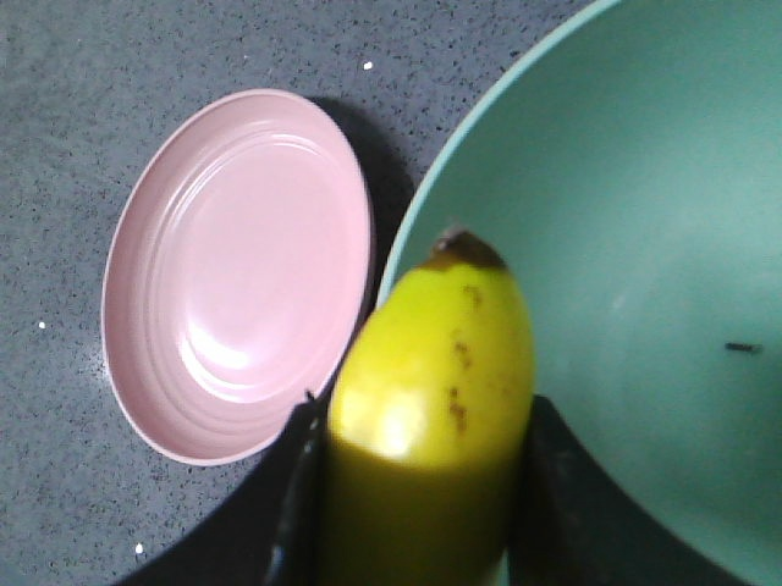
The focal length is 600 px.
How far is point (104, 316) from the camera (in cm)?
35.8
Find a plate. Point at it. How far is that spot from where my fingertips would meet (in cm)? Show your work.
Where the fingertips would meet: pixel (399, 442), depth ≈ 11.7 cm
Plate: pixel (237, 267), depth ≈ 34.3 cm
Forward = object depth - fingertip depth = 34.3 - 11.7 = 22.6 cm
Right of the fingertips ≈ -9.1 cm
Down from the fingertips ≈ -3.9 cm
Total distance = √(forward² + right² + down²) = √(22.6² + (-9.1)² + (-3.9)²) = 24.7 cm
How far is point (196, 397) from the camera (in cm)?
33.5
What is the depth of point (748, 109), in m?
0.178
